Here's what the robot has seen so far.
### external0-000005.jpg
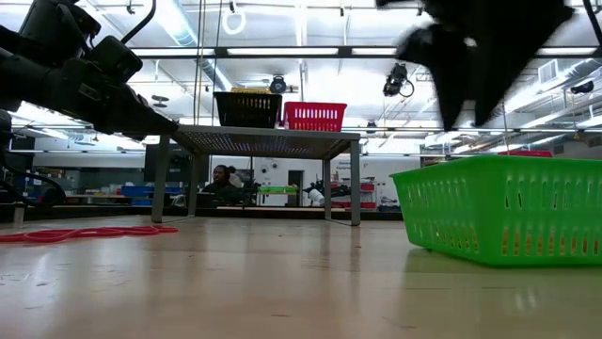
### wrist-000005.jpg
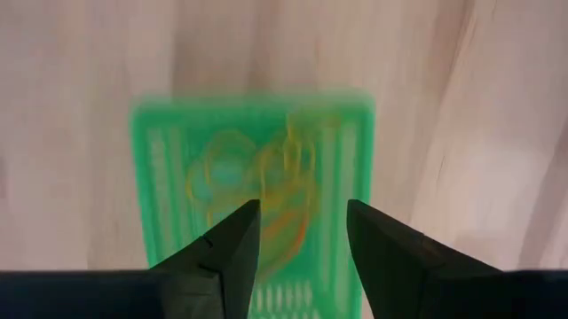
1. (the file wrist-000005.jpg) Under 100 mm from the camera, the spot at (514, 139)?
no
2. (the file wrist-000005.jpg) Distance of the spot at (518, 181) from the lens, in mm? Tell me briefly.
231 mm, roughly.
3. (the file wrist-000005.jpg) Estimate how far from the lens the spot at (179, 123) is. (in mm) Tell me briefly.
183 mm or so.
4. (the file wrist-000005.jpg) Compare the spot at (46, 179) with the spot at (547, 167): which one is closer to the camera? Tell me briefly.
The spot at (46, 179) is closer to the camera.
